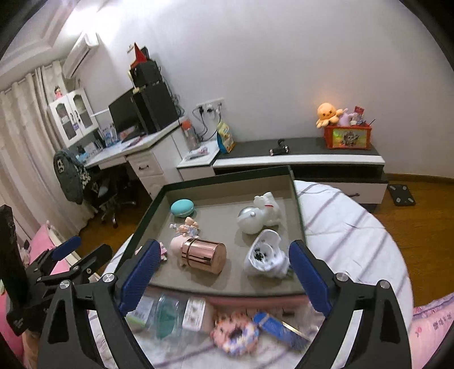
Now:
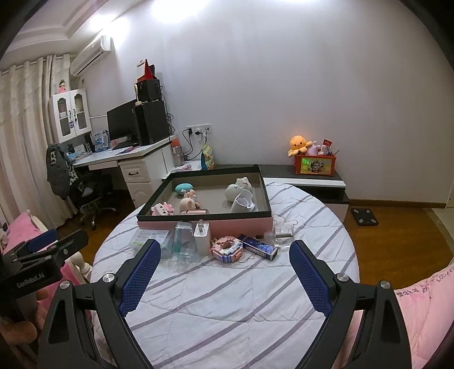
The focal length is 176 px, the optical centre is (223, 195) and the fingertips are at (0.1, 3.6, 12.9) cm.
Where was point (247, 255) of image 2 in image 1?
[265, 343]
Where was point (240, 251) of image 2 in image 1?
[254, 345]
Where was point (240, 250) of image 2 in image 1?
[254, 343]
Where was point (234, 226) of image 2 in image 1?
[249, 301]
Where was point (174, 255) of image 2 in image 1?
[164, 336]
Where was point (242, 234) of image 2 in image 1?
[260, 311]
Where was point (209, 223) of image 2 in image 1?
[207, 300]
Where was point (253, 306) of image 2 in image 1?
out of view
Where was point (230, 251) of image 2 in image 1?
[239, 346]
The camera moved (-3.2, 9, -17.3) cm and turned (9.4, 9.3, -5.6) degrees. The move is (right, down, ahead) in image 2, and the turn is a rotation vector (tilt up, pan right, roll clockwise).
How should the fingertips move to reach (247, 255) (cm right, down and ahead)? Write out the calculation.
In image 1: (265, 343)
Lens distortion: too large to triangulate
Depth ≈ 29.0 cm
Right of the camera ≈ 4.1 cm
Down from the camera ≈ 10.5 cm
From the fingertips = (right, down, depth) - fingertips = (4.1, 10.5, 29.0) - (0.1, 3.6, 12.9) = (4.0, 6.9, 16.1) cm
Is that point where the fingertips would close? no
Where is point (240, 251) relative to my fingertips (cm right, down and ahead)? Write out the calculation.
In image 1: (254, 345)
Lens distortion: too large to triangulate
Depth ≈ 28.5 cm
Right of the camera ≈ 2.9 cm
Down from the camera ≈ 9.6 cm
From the fingertips = (right, down, depth) - fingertips = (2.9, 9.6, 28.5) - (0.1, 3.6, 12.9) = (2.8, 6.0, 15.6) cm
Is that point where the fingertips would close? no
